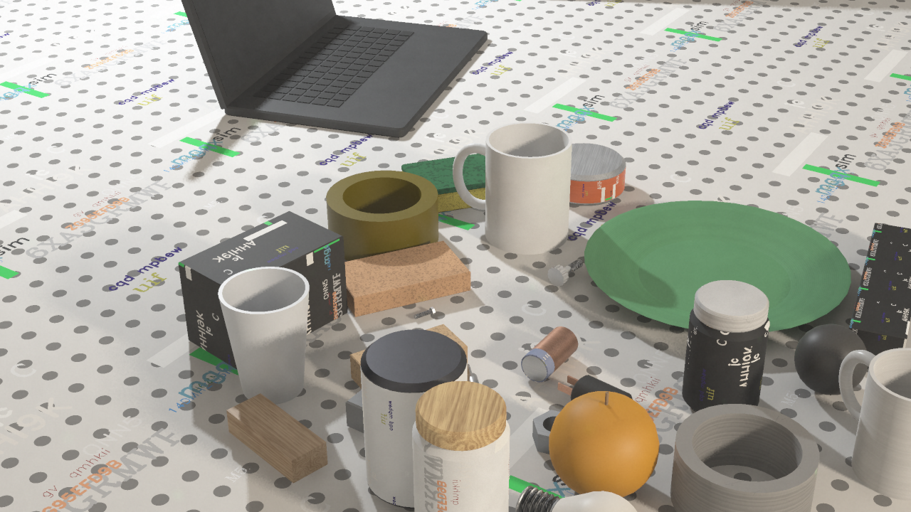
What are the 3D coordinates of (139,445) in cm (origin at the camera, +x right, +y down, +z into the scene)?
(-24.2, 14.5, 97.8)

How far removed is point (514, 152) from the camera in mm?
1257

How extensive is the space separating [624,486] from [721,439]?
0.10m

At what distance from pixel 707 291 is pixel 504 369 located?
186 mm

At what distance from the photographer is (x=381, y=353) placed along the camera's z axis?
0.89 meters

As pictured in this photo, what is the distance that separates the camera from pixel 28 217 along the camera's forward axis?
1.30 metres

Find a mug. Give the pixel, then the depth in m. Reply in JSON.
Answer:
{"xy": [522, 186], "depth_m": 1.190}

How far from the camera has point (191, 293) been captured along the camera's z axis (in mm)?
1066

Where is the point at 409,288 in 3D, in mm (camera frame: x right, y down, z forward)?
(-41, 29, 1141)

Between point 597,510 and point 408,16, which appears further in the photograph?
point 408,16

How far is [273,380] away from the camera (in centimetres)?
100.7

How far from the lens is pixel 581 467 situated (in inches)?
34.83

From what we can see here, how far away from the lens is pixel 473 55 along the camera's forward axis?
167.2 centimetres

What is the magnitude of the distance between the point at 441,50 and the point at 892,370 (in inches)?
34.42

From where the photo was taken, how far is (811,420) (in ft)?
3.28

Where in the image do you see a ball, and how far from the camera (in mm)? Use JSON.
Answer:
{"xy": [827, 358], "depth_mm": 995}

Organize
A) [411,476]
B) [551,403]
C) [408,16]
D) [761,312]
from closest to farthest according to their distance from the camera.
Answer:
[411,476] → [761,312] → [551,403] → [408,16]

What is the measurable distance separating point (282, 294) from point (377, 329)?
11.5 cm

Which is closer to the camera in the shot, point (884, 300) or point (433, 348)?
point (433, 348)
